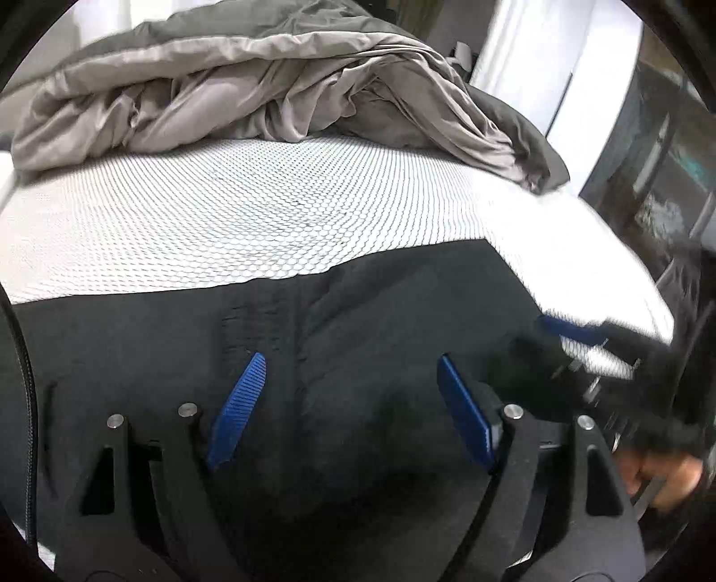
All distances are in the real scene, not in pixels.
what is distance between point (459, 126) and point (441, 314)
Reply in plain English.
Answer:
~20.5 inches
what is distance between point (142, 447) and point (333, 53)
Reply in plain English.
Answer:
Around 21.9 inches.
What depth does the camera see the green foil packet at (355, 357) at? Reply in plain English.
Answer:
This image doesn't seem to have a green foil packet in it.
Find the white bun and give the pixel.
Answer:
I don't see the white bun anywhere in the frame.
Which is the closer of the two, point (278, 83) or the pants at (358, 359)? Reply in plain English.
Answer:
The pants at (358, 359) are closest.
